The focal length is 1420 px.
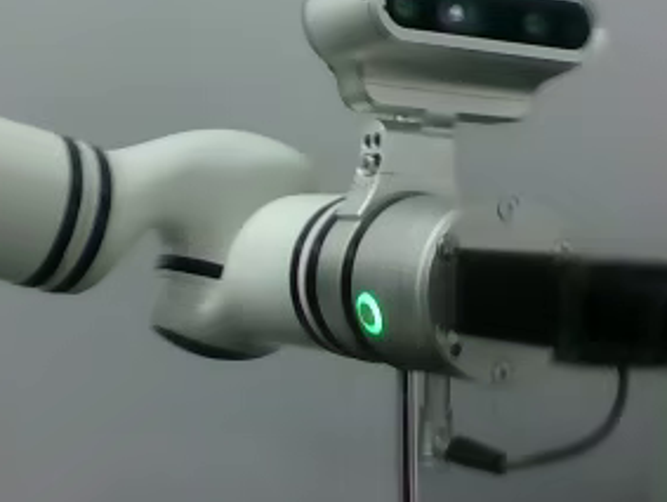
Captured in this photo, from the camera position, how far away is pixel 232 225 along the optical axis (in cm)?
50.6

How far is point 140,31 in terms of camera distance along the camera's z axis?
0.720 metres

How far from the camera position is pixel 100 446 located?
78.3cm

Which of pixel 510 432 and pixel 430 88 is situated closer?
pixel 430 88

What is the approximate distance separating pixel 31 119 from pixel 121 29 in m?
0.066

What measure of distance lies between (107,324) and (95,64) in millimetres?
140

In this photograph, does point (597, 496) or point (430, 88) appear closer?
point (430, 88)

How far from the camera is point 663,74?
729mm

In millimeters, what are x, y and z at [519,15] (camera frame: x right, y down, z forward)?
(58, -73, 438)

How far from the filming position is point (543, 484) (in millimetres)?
788

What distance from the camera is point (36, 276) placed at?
0.479 m

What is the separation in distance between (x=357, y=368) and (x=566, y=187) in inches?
5.84

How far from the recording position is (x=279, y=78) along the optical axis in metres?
0.726

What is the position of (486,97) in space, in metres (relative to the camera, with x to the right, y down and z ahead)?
(0.050, -0.050, 0.461)

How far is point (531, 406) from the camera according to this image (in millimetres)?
772

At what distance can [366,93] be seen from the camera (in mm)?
448

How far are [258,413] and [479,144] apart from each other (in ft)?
0.622

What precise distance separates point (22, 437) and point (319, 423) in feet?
0.529

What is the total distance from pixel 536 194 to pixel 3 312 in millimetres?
289

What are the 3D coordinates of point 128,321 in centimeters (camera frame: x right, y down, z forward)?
(-11.0, 3.8, 76.4)
